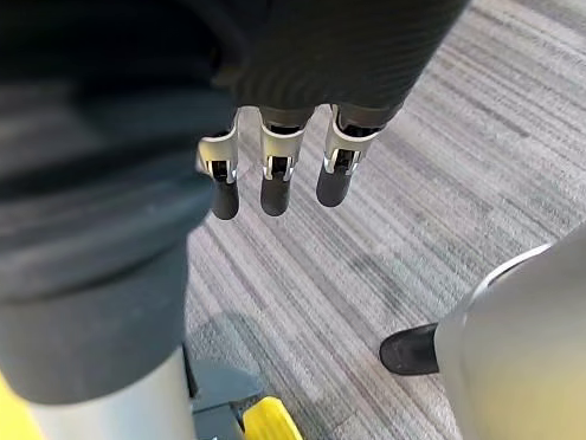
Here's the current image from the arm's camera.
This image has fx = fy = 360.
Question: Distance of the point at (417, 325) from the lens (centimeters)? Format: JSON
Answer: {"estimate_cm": 54.8}

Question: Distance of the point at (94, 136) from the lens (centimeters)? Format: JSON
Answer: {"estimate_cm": 4.2}

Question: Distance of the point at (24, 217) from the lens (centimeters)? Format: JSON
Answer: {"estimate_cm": 4.1}

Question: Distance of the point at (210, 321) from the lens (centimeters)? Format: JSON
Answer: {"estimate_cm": 65.7}

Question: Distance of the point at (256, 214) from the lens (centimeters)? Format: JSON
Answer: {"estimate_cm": 69.2}

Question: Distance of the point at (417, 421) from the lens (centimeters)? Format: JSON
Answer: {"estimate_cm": 51.0}

